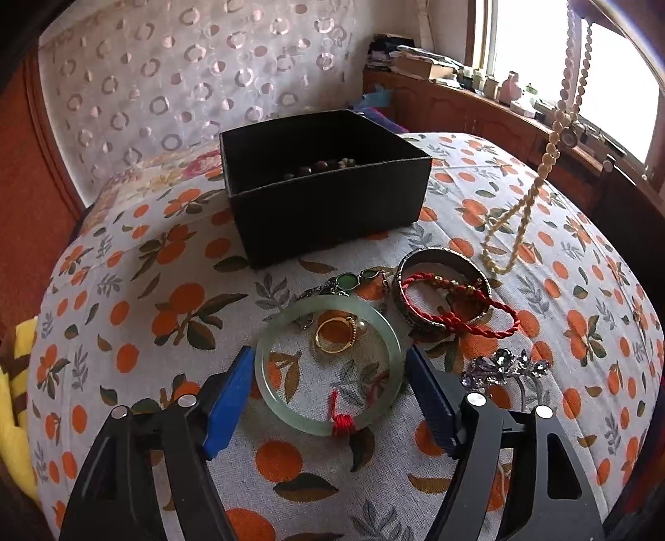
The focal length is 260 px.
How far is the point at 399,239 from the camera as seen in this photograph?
175mm

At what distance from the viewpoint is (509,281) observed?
0.150m

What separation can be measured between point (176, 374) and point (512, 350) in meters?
0.193

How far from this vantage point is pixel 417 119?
1.402 metres

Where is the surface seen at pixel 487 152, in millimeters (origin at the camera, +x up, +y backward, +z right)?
(197, -298, 236)

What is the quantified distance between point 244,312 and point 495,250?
184 millimetres

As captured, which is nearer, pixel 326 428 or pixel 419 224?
pixel 326 428

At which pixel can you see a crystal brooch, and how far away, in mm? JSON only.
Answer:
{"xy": [504, 368], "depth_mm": 103}

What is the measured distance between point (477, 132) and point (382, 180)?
1.423 meters

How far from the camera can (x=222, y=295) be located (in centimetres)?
14.7

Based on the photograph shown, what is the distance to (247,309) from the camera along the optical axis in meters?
0.141

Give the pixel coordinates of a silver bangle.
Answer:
(440, 291)

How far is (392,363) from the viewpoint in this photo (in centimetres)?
11.7

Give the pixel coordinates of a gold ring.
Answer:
(336,333)

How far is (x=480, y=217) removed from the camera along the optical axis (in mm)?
194

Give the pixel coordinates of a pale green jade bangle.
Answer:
(328, 366)

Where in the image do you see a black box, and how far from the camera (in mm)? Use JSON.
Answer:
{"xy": [323, 182], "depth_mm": 127}

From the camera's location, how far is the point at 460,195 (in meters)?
0.214

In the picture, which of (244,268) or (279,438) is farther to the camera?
(244,268)

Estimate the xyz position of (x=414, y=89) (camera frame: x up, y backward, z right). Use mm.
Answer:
(1287, -1272, 547)

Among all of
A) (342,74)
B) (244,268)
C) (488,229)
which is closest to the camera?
(244,268)

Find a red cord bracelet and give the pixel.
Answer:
(461, 307)

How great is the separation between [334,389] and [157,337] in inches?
4.36
